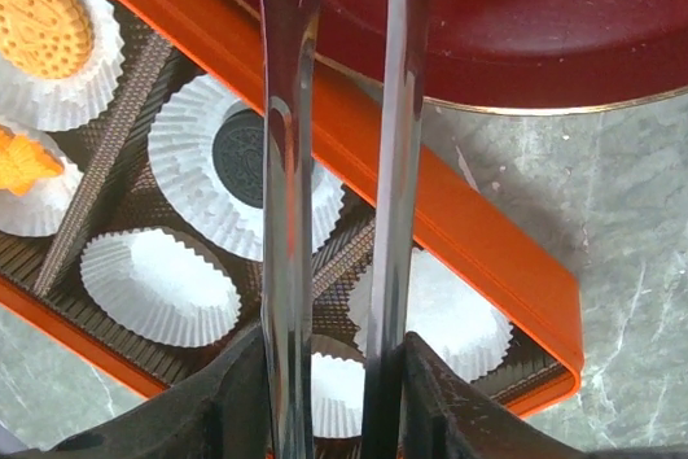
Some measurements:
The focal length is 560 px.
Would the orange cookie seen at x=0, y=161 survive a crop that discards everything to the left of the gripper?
no
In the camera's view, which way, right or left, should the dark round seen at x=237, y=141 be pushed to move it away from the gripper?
left
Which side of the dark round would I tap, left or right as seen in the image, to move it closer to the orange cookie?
right
